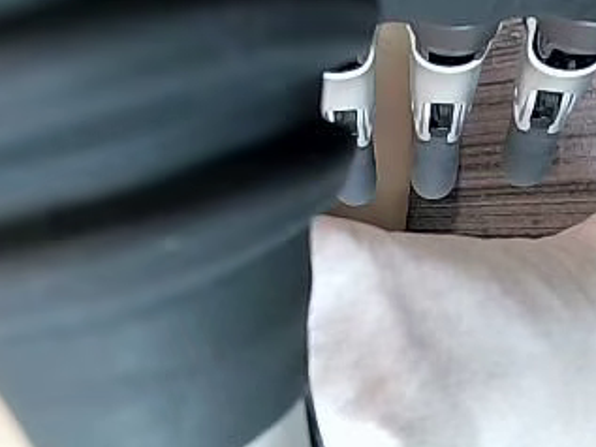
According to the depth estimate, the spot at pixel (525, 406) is 36.3 cm from the camera.
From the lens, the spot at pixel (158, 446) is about 6.4 cm away.
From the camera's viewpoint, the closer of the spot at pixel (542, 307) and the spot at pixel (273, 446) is the spot at pixel (273, 446).
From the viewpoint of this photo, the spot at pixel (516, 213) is 58.3 cm away.
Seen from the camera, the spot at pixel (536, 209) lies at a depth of 57.0 cm.
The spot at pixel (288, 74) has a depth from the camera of 5.8 cm.
